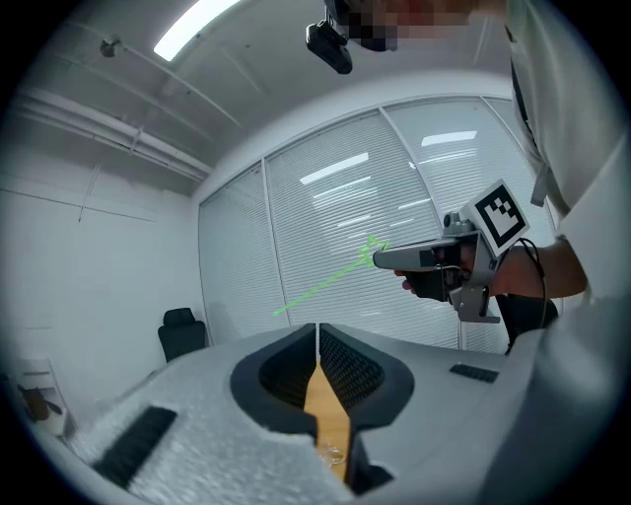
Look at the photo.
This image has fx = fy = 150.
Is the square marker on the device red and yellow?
No, it's black and white.
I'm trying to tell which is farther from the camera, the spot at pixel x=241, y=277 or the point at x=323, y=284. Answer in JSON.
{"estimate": "spot at pixel x=241, y=277"}
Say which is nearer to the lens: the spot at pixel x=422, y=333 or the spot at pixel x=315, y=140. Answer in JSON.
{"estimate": "spot at pixel x=422, y=333"}
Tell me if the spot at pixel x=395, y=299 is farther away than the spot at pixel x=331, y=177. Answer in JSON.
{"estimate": false}
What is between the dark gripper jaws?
A flat orange-yellow strip is between the jaws.
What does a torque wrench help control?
How tightly a bolt is turned.
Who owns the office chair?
I can't tell from the photo who owns it.
